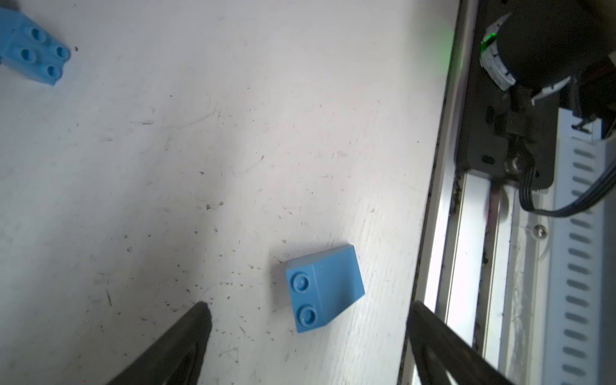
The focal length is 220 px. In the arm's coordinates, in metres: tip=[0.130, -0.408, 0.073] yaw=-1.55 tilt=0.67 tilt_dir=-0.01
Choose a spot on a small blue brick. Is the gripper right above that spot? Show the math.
Small blue brick: at (323, 277)
Going straight down, the gripper lands at: (303, 297)
Error right in the picture ≈ 0.011 m
Error up in the picture ≈ 0.009 m
Picture right, in the arm's axes = (cos(yaw), sin(yaw)) = (cos(-1.55), sin(-1.55)) = (0.021, -1.000)
Picture up, in the arm's axes = (-sin(yaw), cos(yaw)) = (1.000, 0.021)
Move = error right * picture right + error up * picture up = 0.011 * (0.021, -1.000) + 0.009 * (1.000, 0.021) = (0.009, -0.011) m
Goal = tip + move = (0.130, -0.408) + (0.009, -0.011) = (0.139, -0.419) m
Distance to move = sqrt(0.009^2 + (-0.011)^2) = 0.014 m
Lined up (within 0.02 m)? 0.014 < 0.02, so yes
